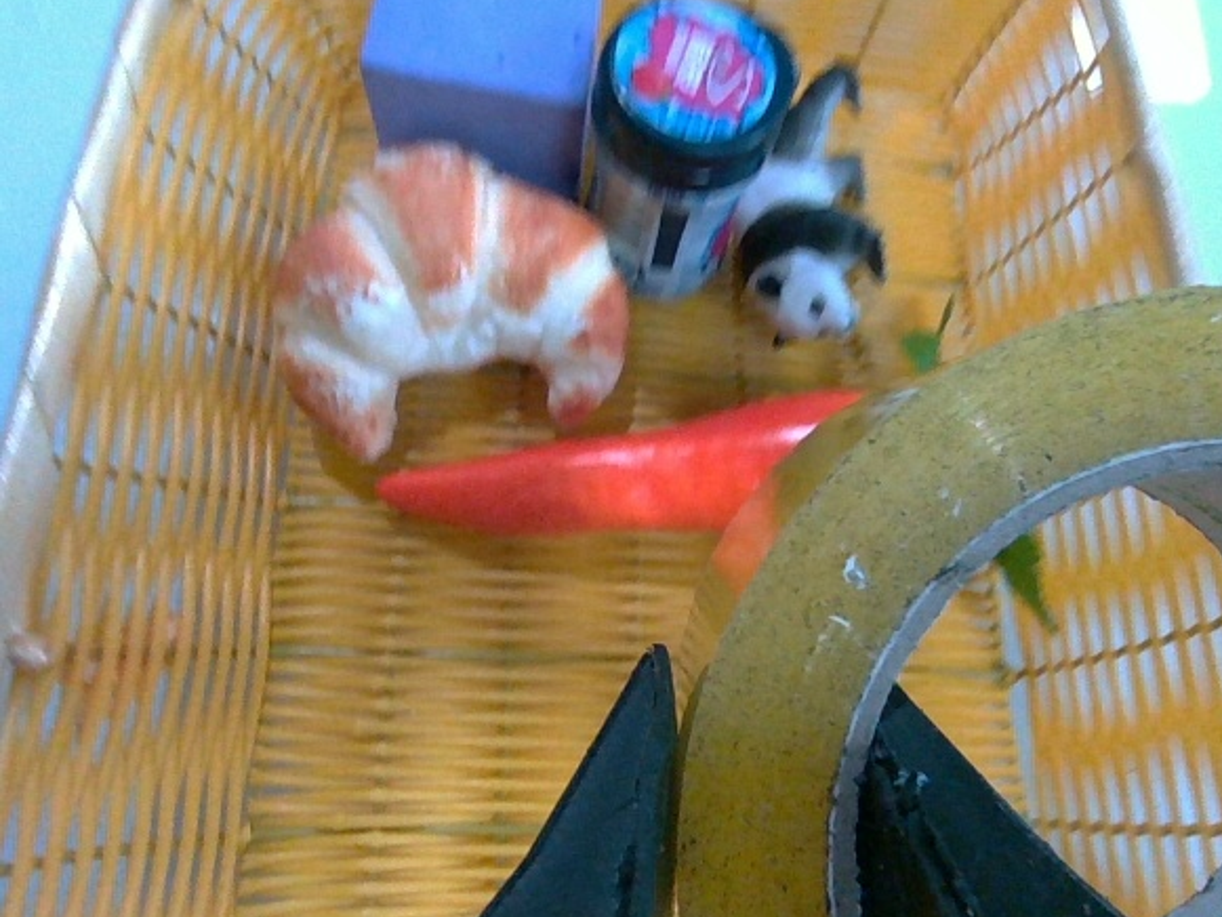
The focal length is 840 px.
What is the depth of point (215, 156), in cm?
23.9
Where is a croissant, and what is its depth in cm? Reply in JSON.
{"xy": [453, 280], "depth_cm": 22.0}
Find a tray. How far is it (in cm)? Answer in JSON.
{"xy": [148, 722], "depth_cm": 20.1}
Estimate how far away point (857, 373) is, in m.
0.288
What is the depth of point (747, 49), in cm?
22.4
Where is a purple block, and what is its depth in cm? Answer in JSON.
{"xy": [474, 57], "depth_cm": 23.0}
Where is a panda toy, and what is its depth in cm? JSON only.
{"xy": [810, 261], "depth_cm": 25.3}
